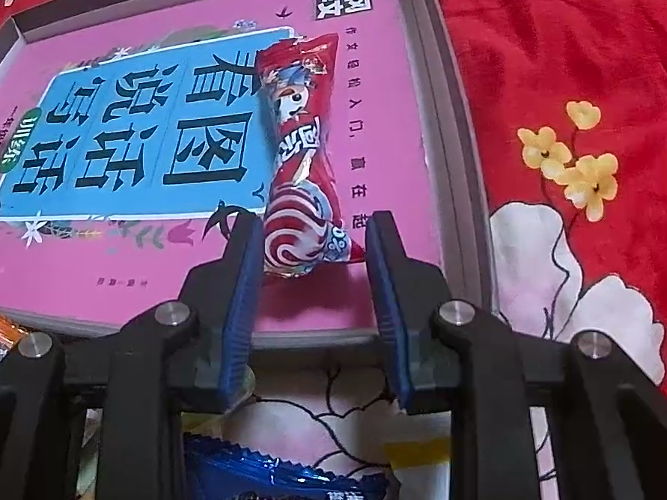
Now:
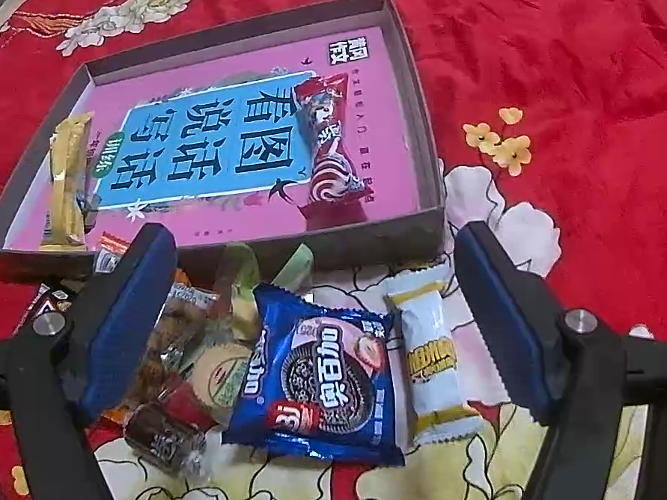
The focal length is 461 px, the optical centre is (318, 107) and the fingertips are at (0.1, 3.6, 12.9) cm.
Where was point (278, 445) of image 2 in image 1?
out of view
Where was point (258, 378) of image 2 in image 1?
out of view
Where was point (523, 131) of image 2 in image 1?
[605, 144]
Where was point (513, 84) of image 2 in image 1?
[583, 65]
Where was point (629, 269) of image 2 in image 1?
out of view
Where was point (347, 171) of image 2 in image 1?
[323, 216]
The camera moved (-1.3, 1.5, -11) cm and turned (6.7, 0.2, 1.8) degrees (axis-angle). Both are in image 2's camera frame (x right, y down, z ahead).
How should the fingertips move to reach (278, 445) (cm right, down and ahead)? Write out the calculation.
Same point in image 1: out of view, so can't triangulate
Depth by eye ≈ 14.3 cm
Right of the camera ≈ -1.6 cm
Down from the camera ≈ 13.1 cm
From the fingertips = (right, down, depth) - fingertips = (-1.6, 13.1, 14.3) - (0.1, 3.6, 12.9) = (-1.7, 9.5, 1.4) cm
Between the fingers? no
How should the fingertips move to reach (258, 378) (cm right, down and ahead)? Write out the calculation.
Same point in image 1: out of view, so can't triangulate
Depth by eye ≈ 15.5 cm
Right of the camera ≈ -2.3 cm
Down from the camera ≈ 10.5 cm
From the fingertips = (right, down, depth) - fingertips = (-2.3, 10.5, 15.5) - (0.1, 3.6, 12.9) = (-2.4, 6.9, 2.6) cm
Between the fingers? no
